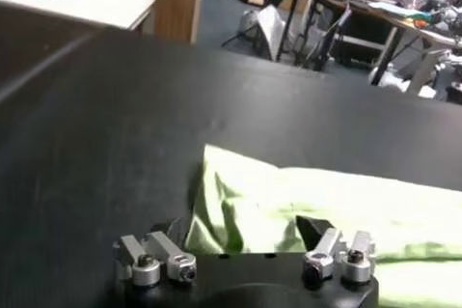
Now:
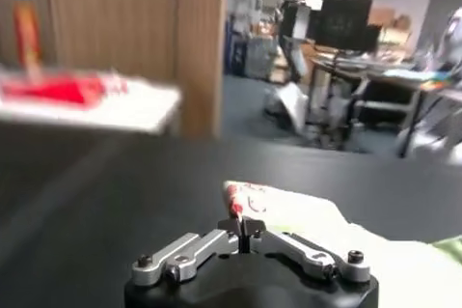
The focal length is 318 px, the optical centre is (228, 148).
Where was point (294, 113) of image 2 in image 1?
[270, 38]
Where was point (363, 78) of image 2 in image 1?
[346, 8]
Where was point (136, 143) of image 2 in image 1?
[108, 38]
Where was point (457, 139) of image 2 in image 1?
[425, 80]
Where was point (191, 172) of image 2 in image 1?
[170, 73]
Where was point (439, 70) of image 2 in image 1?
[420, 9]
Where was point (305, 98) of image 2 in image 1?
[283, 24]
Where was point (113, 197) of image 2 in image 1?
[85, 89]
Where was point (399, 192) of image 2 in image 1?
[375, 115]
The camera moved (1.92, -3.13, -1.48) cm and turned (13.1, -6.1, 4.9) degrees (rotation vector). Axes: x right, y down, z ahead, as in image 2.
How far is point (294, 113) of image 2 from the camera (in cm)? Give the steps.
Same point in image 1: (270, 38)
Lens distortion: small
Without the rotation = (270, 38) rotated by (-13.1, 6.1, -4.9) degrees = (296, 109)
Parallax in y = 109 − 113 = -4 px, too small to triangulate
Depth by eye ≈ 325.3 cm
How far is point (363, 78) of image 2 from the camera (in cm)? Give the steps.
Same point in image 1: (346, 8)
Lens distortion: small
Without the rotation = (346, 8) rotated by (-13.1, 6.1, -4.9) degrees = (367, 74)
Parallax in x = 367 − 363 = 4 px, too small to triangulate
Depth by eye ≈ 210.7 cm
